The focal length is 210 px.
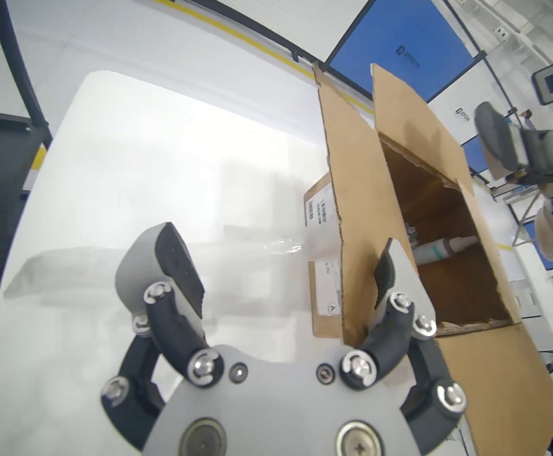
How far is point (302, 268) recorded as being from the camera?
1.051 ft

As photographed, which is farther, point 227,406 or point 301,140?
point 301,140

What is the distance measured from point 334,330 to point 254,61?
79.61 inches

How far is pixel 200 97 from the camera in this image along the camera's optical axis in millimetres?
1197

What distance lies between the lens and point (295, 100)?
1.709 m

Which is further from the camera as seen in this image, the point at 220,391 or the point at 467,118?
the point at 467,118

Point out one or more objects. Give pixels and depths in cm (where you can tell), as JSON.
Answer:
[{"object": "clear plastic scrap", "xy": [284, 248]}, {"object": "teal label", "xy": [445, 248], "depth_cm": 38.4}]

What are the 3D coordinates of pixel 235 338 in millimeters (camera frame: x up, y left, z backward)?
(-129, 54, -238)

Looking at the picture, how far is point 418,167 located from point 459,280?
0.785 ft

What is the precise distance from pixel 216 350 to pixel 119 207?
0.786 feet

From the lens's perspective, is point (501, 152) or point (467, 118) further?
point (467, 118)

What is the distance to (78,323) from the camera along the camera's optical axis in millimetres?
174

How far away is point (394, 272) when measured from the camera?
0.096m

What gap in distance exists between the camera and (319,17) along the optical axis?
1.643 metres

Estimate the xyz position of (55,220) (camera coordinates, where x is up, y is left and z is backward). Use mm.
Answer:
(8, 225, -191)

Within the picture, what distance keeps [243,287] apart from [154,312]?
203 millimetres

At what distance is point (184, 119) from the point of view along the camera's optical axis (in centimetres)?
31.4

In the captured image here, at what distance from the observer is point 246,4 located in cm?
153.5
